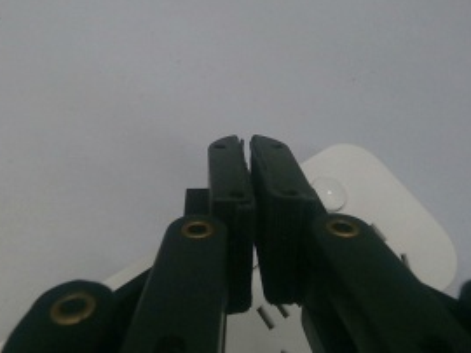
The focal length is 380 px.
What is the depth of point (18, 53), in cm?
20.8
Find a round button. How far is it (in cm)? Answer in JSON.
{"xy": [328, 187], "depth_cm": 14.8}
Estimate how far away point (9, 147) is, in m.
0.18
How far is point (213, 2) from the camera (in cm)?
24.5
